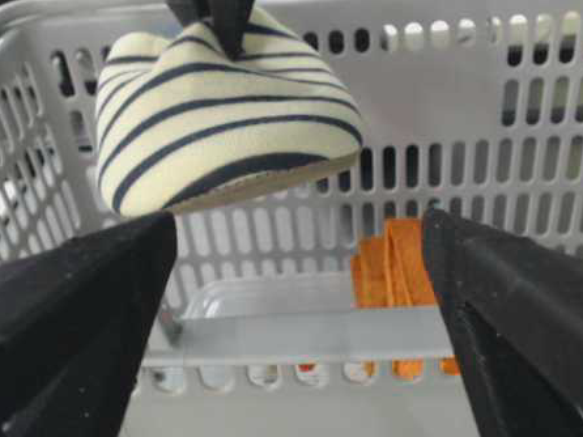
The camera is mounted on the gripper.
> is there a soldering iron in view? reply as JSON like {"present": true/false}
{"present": false}
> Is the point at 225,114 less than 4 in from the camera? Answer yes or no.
no
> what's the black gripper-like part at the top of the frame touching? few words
the cream and navy striped fabric item
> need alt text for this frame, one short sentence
A cream and navy striped fabric item hangs over a grey slotted plastic basket with orange fabric nearby.
